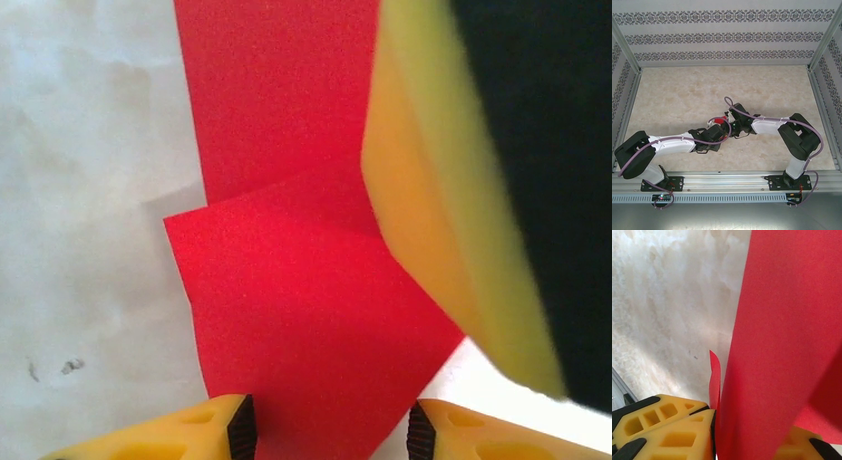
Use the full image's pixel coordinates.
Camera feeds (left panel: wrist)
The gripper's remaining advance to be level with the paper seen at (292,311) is 2.1 centimeters.
